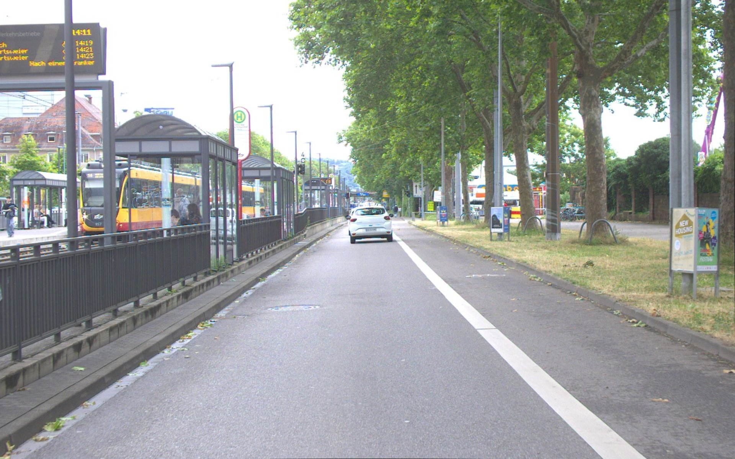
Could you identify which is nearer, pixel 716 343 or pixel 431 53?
pixel 716 343

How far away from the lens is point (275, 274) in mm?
28661

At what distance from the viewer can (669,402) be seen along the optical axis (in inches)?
389

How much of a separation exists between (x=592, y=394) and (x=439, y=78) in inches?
1864

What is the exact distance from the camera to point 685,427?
881cm

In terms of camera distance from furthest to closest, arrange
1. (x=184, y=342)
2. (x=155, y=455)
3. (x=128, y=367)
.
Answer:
1. (x=184, y=342)
2. (x=128, y=367)
3. (x=155, y=455)

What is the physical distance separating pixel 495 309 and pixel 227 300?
4195mm

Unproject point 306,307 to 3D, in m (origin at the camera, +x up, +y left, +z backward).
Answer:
(-1.25, 0.90, -19.96)

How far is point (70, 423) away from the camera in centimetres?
921

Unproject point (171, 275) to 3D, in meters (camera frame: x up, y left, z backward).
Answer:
(-0.70, 2.71, -18.36)

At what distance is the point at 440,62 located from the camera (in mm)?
56625

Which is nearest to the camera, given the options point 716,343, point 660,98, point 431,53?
point 716,343

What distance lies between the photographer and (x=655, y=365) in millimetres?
11884

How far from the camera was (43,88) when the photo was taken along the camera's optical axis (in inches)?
617

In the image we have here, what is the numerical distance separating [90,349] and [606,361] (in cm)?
488

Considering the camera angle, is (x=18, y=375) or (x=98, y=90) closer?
(x=18, y=375)

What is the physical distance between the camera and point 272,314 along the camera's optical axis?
18.7 meters

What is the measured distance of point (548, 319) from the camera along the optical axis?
16.4m

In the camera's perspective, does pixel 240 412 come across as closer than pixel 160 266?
Yes

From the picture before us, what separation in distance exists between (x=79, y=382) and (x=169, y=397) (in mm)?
797

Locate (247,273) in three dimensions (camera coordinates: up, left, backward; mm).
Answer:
(-994, 2417, -26943)

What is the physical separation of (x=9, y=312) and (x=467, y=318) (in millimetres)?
7706

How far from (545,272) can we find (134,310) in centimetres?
1145
